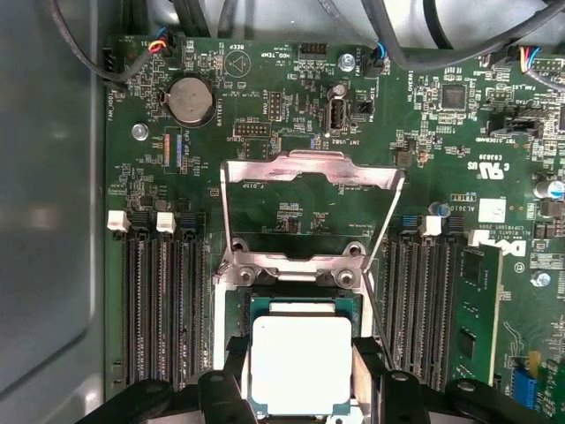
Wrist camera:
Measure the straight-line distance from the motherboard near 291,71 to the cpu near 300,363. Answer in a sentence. The motherboard near 291,71 and the cpu near 300,363 sit about 130 mm from each other.
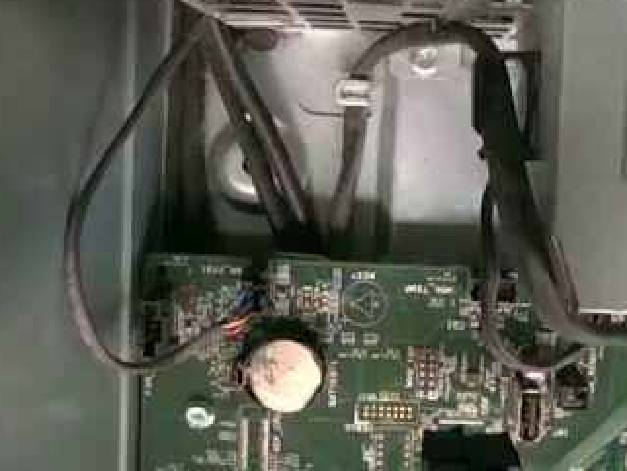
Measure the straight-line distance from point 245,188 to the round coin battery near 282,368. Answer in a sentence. Point 245,188 and the round coin battery near 282,368 sit about 53 mm from each other.
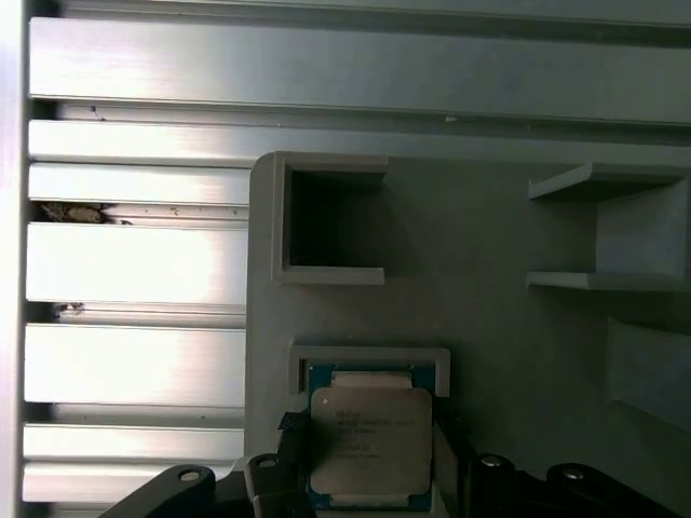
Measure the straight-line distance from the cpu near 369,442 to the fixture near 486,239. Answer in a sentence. The cpu near 369,442 and the fixture near 486,239 sit about 86 mm from each other.
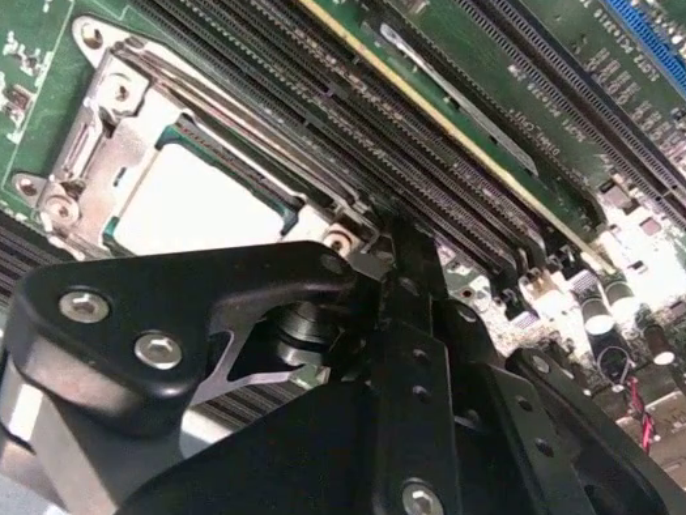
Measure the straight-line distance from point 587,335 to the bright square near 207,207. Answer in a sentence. Point 587,335 and the bright square near 207,207 sit about 130 mm from each other.
